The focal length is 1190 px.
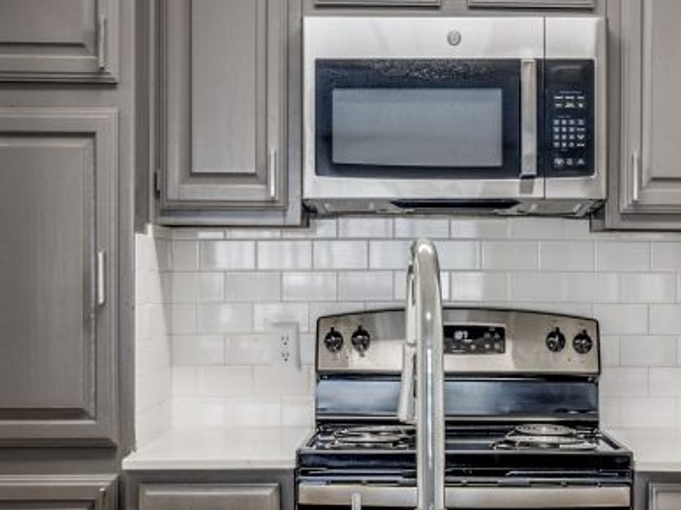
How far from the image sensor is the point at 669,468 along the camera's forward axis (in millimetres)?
2753

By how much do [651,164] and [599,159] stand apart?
5.7 inches

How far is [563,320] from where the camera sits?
10.8 feet

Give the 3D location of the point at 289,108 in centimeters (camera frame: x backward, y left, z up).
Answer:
(-301, 13, 37)

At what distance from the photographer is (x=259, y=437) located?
3.15 m

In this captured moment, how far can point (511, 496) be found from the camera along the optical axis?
2710 mm

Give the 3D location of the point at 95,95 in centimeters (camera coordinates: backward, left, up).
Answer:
(-287, 58, 38)

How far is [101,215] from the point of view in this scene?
9.36 ft

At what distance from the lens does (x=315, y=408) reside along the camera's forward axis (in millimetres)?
3264

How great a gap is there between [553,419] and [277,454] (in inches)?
32.0

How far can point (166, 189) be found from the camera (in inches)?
118

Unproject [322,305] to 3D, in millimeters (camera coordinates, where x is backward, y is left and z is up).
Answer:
(-3358, 46, -141)

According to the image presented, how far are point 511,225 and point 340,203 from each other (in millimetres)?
592

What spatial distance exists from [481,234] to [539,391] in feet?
1.53

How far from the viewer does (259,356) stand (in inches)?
133

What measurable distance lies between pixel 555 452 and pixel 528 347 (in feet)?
1.80

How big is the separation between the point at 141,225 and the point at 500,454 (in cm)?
104

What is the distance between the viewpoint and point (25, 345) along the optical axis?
2.86 m
